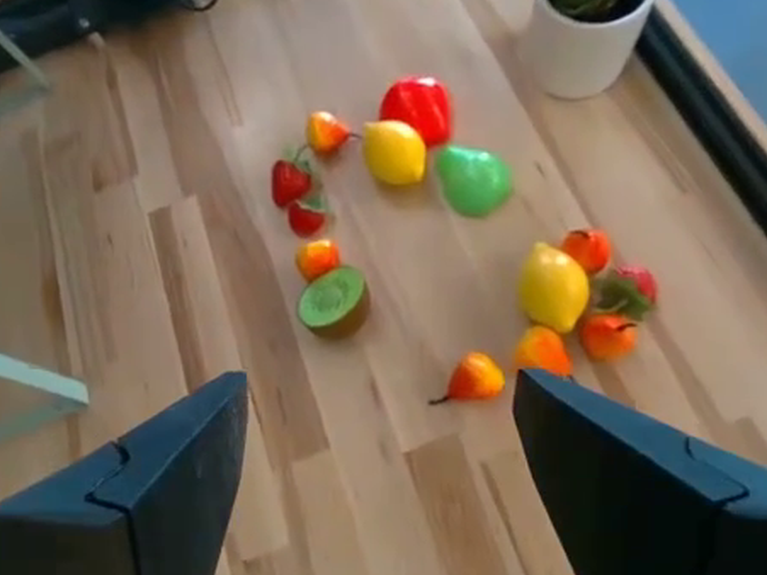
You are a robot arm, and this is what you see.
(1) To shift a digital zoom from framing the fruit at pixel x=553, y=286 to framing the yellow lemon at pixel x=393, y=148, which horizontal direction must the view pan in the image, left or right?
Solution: left
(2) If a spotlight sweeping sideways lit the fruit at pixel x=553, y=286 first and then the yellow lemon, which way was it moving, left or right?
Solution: left
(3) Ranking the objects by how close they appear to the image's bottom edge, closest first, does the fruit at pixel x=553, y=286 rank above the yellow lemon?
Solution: yes
